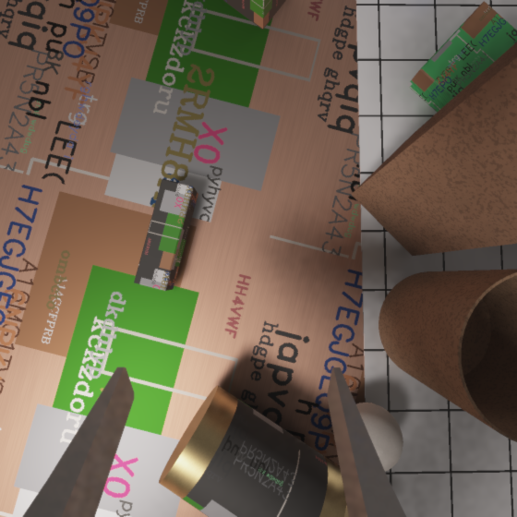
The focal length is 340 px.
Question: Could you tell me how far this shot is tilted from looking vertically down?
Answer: 3°

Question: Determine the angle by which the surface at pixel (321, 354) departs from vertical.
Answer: 90°

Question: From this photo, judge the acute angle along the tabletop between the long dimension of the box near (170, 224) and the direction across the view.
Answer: 76°

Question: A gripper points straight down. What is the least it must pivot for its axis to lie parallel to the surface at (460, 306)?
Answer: 0°

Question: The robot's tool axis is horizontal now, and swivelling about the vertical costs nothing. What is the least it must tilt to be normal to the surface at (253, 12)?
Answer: 0°

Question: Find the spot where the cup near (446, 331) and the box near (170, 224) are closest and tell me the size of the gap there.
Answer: 6 in

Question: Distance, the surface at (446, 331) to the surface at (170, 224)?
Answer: 7 in

